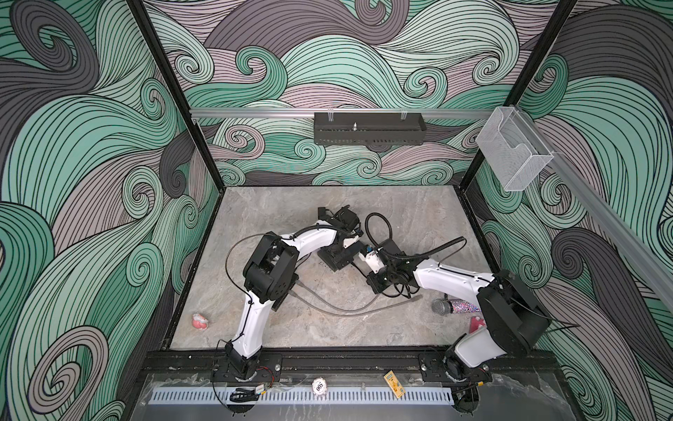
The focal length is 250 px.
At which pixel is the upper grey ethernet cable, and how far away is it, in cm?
(322, 299), 88.6 cm
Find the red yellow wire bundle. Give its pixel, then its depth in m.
(273, 379), 0.720 m
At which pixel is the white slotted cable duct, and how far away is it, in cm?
(325, 395), 70.6 cm
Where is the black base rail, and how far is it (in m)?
(268, 366), 0.754 m
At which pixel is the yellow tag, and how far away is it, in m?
(399, 390), 0.701 m
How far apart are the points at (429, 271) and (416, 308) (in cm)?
33.5
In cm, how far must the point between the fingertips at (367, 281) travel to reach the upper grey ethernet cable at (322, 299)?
16.9
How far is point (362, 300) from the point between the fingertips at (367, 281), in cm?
6.6
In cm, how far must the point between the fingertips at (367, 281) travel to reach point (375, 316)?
11.5
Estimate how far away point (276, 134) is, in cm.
107.4
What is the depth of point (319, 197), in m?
1.209
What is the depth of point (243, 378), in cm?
66.0
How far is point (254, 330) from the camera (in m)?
0.605
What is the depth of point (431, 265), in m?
0.617
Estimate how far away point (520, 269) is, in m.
0.923
